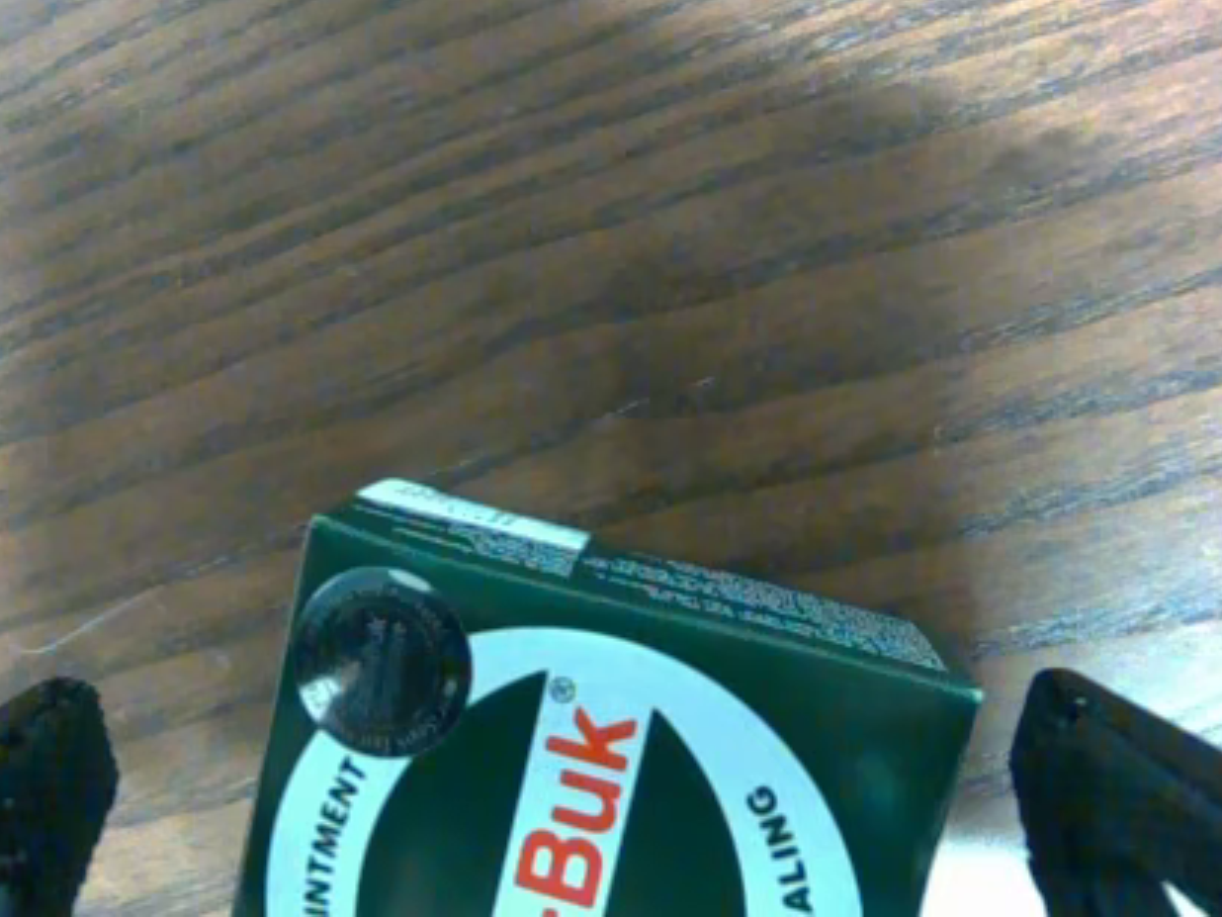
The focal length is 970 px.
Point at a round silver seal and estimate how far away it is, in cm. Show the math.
Position in the image: (384, 657)
Edge pixels: (300, 613), (461, 714)
Size in the image = √((461 - 300)² + (714 - 613)²) = 190 px
Physical size ≈ 1.8 cm
Distance from the camera = focal length × physical size / size in the image = 970 × 1.8 / 190 = 9.2 cm
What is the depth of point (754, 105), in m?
0.106
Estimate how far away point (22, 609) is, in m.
0.122
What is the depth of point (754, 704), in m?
0.084
